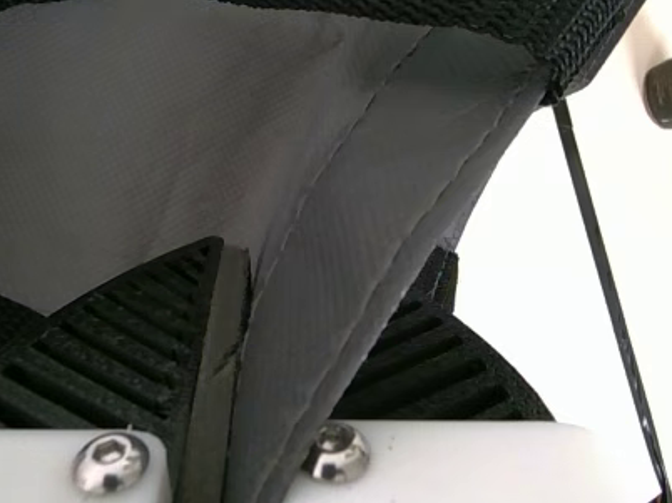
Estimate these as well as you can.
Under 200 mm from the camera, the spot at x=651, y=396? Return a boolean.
false
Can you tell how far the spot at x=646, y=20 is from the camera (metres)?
0.583 m, roughly.
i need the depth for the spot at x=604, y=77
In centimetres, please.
Roughly 54.8 cm.
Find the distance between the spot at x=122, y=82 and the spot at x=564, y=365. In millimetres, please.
392 mm or so.
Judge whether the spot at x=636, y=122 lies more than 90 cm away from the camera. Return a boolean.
false
